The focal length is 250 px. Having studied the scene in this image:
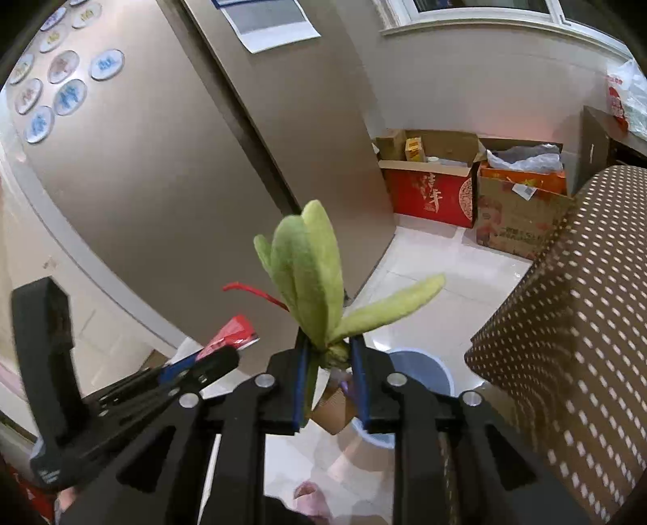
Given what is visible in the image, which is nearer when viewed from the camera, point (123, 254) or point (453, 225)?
point (123, 254)

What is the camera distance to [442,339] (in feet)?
2.526

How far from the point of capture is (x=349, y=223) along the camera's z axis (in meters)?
0.866

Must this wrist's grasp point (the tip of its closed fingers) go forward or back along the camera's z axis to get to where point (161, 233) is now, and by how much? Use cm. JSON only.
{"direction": "forward", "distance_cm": 29.5}

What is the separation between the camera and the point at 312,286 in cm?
8.7

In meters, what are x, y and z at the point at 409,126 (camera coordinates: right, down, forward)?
(0.425, -0.718, 1.043)

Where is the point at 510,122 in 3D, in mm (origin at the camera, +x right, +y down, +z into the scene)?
(767, -608, 672)

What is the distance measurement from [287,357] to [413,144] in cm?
112.2

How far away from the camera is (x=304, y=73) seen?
540mm

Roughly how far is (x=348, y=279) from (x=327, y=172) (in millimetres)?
410

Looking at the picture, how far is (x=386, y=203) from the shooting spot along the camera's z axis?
1029 millimetres

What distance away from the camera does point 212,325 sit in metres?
0.575

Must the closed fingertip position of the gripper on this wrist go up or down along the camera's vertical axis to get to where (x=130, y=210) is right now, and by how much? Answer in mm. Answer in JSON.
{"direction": "up", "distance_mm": 151}

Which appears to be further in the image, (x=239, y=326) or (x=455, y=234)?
(x=455, y=234)

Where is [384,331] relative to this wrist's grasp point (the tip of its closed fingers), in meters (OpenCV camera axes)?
(0.221, 0.192, 0.757)

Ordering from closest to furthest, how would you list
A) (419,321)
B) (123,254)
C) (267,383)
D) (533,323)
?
(267,383), (533,323), (123,254), (419,321)

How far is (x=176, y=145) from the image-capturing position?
0.386 metres

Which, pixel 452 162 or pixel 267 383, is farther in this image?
pixel 452 162

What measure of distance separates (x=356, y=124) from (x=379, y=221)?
0.421m

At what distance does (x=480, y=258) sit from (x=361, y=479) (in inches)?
37.17

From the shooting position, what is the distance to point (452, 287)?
0.878 m

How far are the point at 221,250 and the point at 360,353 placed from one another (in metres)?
0.523

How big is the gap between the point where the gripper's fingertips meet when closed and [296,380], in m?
0.052

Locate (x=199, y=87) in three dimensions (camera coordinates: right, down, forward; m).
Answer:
(-0.262, -0.383, 0.367)

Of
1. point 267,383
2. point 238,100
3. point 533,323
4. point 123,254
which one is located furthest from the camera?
point 238,100

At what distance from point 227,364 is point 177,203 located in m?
0.416

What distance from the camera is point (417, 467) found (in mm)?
41
